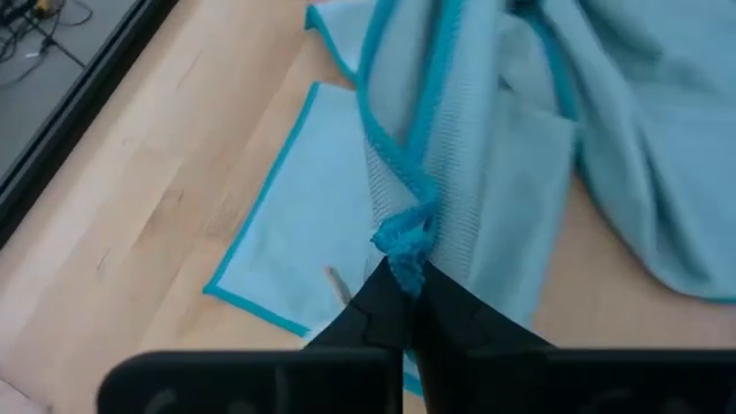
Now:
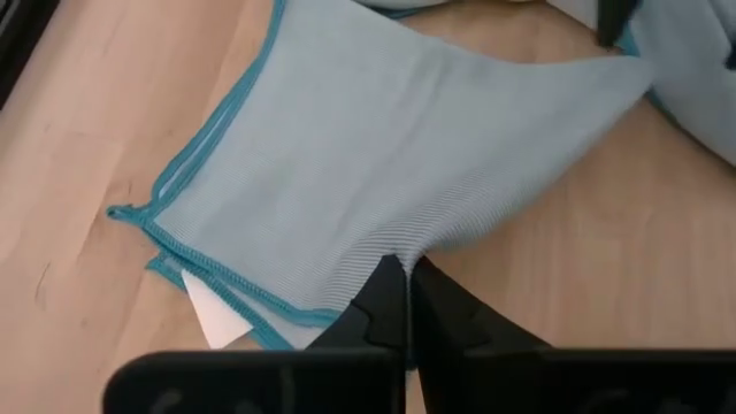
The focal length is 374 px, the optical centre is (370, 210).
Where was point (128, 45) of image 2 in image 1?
[197, 83]
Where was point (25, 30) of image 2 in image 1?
[123, 60]
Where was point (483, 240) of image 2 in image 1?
hidden
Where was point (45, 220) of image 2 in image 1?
[112, 212]
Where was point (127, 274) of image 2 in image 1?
[167, 265]
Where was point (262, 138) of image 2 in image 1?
[288, 176]
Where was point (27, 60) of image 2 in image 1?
[119, 83]
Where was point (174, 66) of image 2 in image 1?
[230, 106]
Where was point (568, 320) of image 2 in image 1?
hidden
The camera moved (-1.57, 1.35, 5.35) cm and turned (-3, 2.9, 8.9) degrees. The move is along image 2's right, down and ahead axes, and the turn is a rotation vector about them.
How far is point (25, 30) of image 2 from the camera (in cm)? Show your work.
Match in image 1: (123, 60)
Lens distortion: small
With the camera's turn undone = (123, 60) rotated by (3, -2.9, -8.9) degrees = (66, 75)
Shift in y = 75 - 30 = 45 px
Pixels from centre = 75 - 210 = -135 px
Depth = (focal length · move down - pixels from centre · move ahead) / shift = (374 · 1.35 - (-135) · 5.35) / 45 = (504.9 - (-722.25)) / 45 = 1227.15 / 45 = 27.3 cm
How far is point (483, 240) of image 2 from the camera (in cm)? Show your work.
Match in image 1: hidden, so can't triangulate
Estimated depth ≈ 17.7 cm
